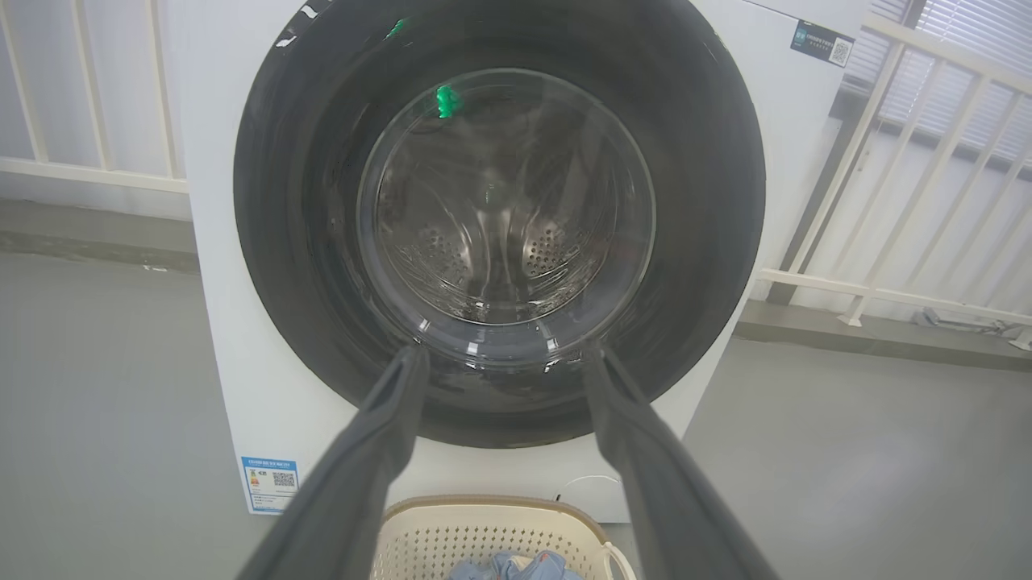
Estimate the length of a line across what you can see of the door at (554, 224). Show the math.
True span ≈ 48.0 cm
Edges: (237, 224), (762, 224)
Span in pixels = 762 - 237 = 525 px
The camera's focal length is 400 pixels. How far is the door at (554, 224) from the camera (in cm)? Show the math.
Depth = focal length × true span / span in pixels = 400 × 48.0 / 525 = 36.6 cm
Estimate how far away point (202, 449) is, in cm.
65.0
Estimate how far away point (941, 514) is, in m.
0.81
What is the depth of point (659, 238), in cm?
40.0
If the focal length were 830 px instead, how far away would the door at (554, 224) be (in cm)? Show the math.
Depth = focal length × true span / span in pixels = 830 × 48.0 / 525 = 75.9 cm
